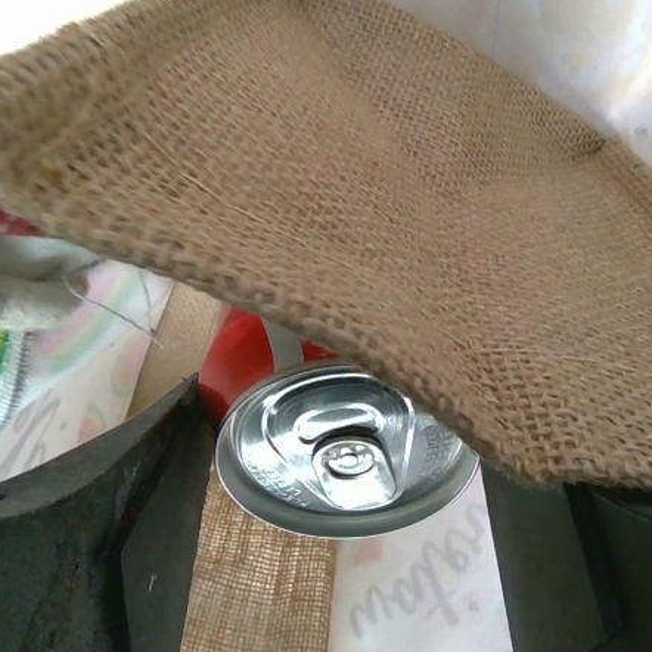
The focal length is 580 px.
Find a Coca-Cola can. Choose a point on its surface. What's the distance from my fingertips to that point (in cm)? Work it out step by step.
Where the fingertips would meet: at (352, 381), depth ≈ 14.9 cm
Coca-Cola can: at (326, 453), depth ≈ 11.2 cm
Ahead = object depth - fingertip depth = 11.2 - 14.9 = -3.7 cm
Right of the fingertips ≈ -0.4 cm
Down from the fingertips ≈ 0.9 cm
Straight-line distance = √(ahead² + right² + down²) = √((-3.7)² + (-0.4)² + 0.9²) = 3.8 cm
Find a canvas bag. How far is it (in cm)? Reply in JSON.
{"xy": [257, 134], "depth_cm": 9.0}
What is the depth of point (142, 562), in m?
0.088
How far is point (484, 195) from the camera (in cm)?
15.3
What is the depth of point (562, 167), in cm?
18.5
